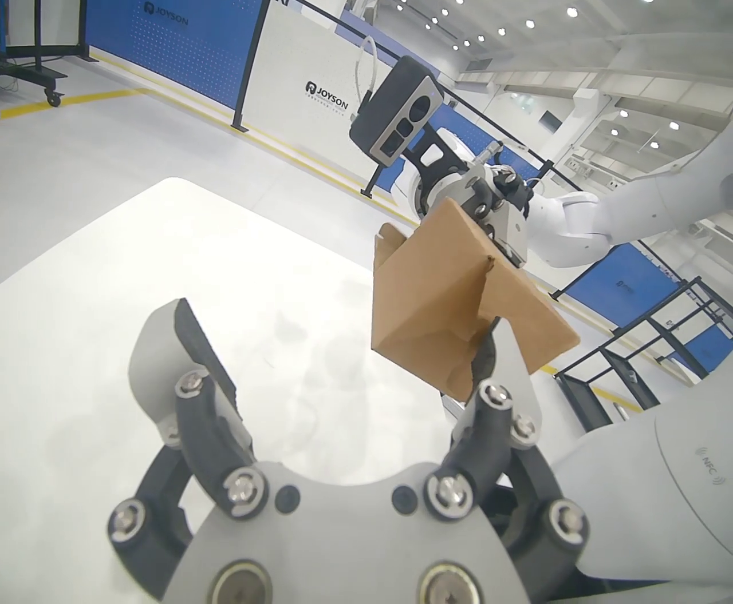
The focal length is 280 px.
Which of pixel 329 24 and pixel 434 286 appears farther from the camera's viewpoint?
pixel 329 24

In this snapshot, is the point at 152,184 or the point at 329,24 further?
the point at 329,24

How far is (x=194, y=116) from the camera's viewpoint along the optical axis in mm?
2367

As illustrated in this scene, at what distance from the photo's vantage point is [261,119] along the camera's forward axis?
256.1 cm

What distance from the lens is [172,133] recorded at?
6.412 feet

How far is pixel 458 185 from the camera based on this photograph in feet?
0.746

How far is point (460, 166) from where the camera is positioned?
0.264 meters

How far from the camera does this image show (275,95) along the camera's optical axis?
2422 millimetres

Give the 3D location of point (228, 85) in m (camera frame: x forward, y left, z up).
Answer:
(2.369, 1.104, 2.010)

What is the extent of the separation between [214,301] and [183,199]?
251mm

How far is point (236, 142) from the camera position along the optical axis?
2380 mm

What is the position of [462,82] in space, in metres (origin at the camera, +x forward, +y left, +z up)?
(4.968, -2.133, 4.278)

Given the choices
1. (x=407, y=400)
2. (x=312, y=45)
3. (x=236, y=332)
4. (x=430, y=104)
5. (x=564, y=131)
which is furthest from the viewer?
(x=564, y=131)

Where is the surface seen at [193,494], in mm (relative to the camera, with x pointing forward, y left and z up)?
(228, 136, -163)

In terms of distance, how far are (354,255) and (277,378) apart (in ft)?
5.444

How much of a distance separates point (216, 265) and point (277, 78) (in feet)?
9.073

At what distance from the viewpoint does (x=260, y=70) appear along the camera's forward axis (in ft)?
7.534

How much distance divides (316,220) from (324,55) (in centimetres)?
148.2

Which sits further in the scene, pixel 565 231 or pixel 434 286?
pixel 565 231

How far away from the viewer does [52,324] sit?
25.7 cm

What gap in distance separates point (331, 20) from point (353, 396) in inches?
121.69

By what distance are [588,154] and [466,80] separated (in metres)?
2.555

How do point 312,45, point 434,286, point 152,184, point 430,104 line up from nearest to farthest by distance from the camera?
point 434,286 < point 430,104 < point 152,184 < point 312,45
